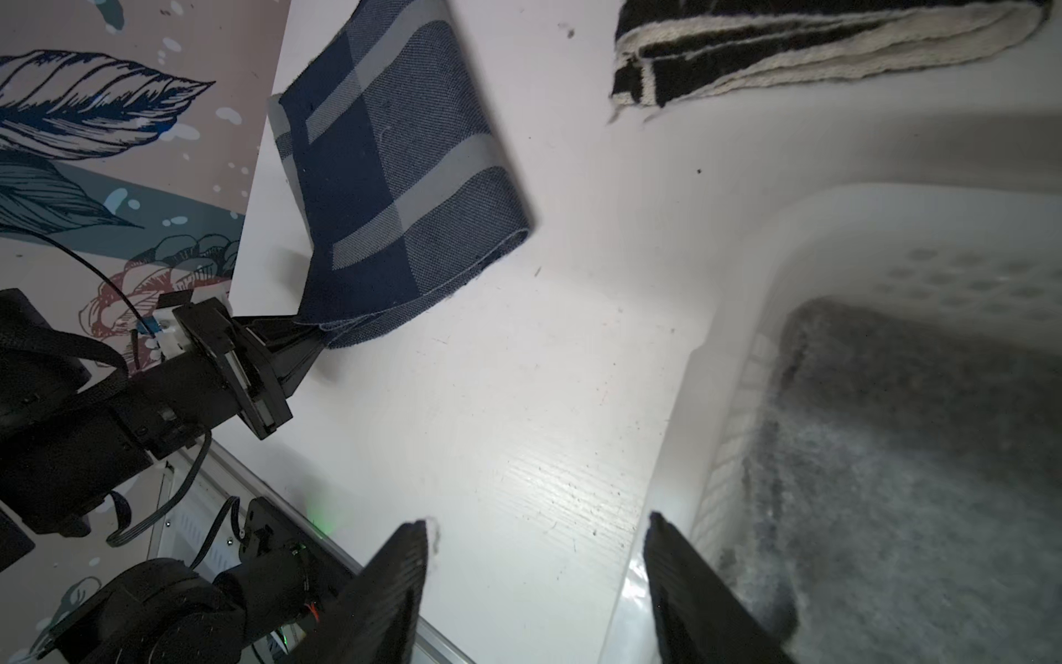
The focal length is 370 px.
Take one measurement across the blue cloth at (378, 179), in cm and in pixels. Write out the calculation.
Physical span ~ 27.8 cm
Endpoints: (328, 46), (427, 308)
Span in the image = sqrt((427 - 328)**2 + (308 - 46)**2) = 280 px
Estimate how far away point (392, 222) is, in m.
0.329
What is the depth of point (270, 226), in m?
0.444
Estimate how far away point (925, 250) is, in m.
0.117
